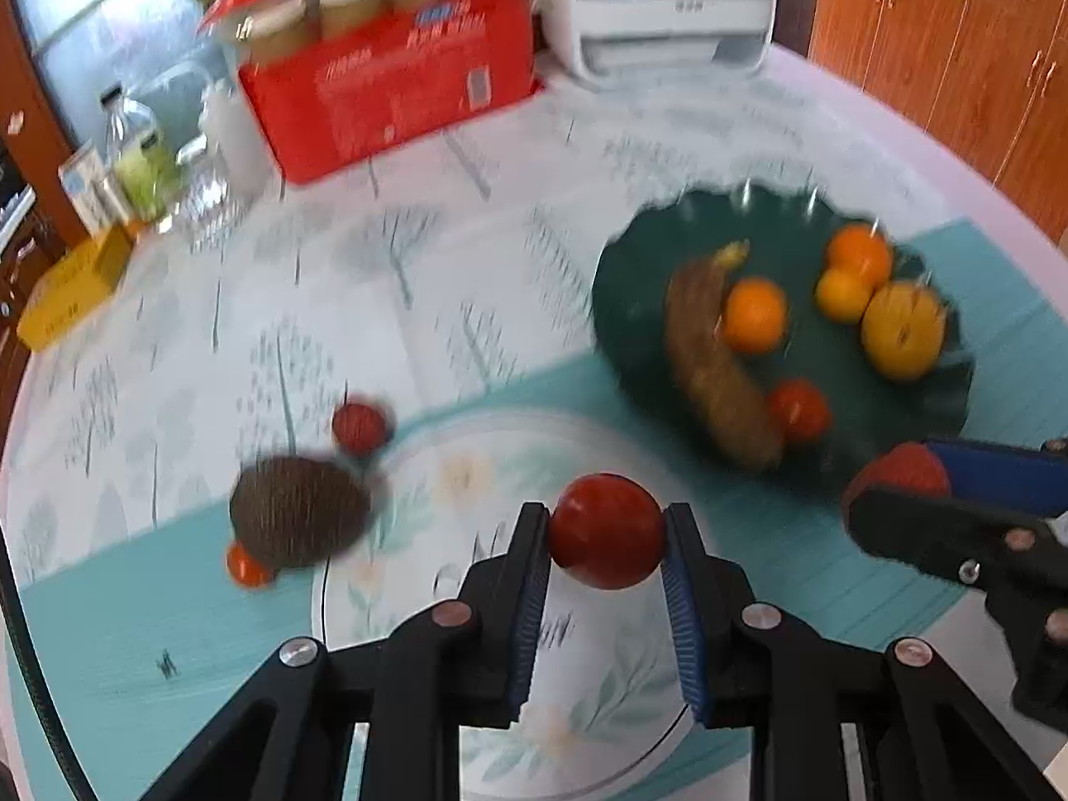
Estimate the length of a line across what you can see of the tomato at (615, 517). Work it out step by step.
Actual size ≈ 2.5 cm
Opposite edges: (583, 582), (633, 482)
Apparent size = √((633 - 583)² + (582 - 482)²) = 112 px
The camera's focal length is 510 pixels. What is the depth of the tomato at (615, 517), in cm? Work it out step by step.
Depth = focal length × actual size / apparent size = 510 × 2.5 / 112 = 11.4 cm
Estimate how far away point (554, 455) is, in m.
0.261
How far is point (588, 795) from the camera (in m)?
0.170
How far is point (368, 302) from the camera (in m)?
0.326
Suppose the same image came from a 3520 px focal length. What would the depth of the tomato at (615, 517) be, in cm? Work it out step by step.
Depth = focal length × actual size / apparent size = 3520 × 2.5 / 112 = 78.6 cm
